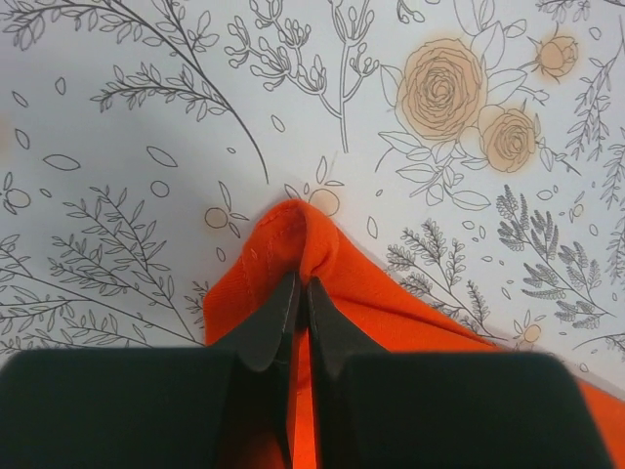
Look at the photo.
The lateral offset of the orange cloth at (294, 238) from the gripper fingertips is 0.003 meters left.
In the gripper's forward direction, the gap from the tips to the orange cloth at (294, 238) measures 0.011 meters.
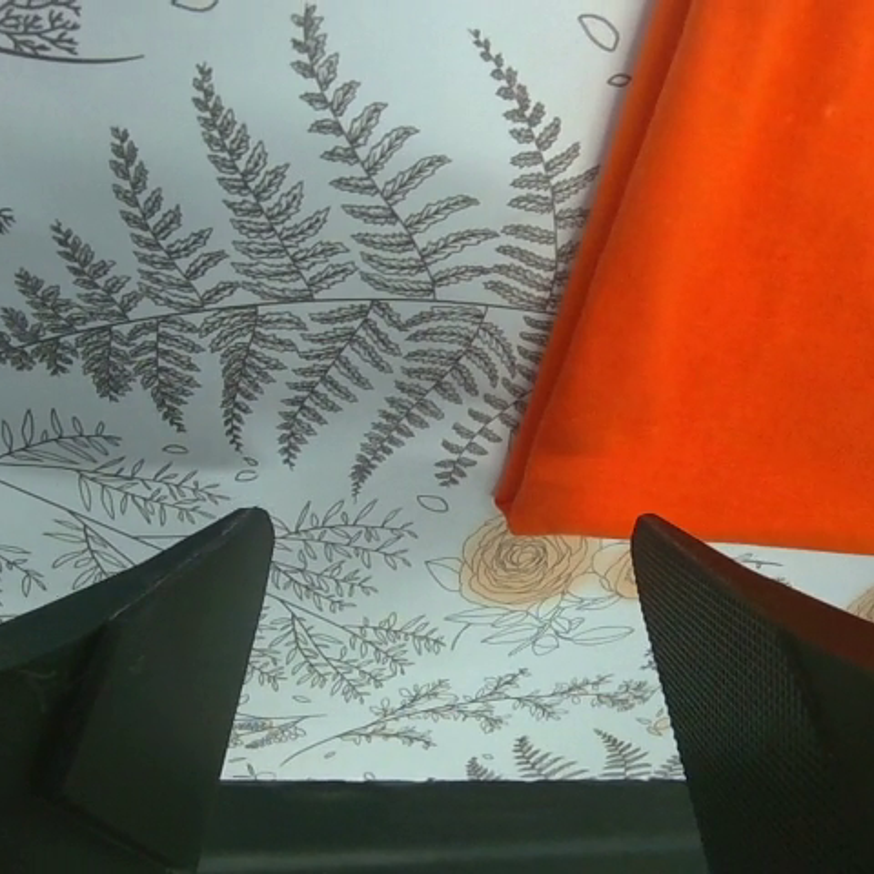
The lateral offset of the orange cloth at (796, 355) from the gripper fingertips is 0.083 meters right.
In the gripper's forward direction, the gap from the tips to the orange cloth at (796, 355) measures 0.043 meters.
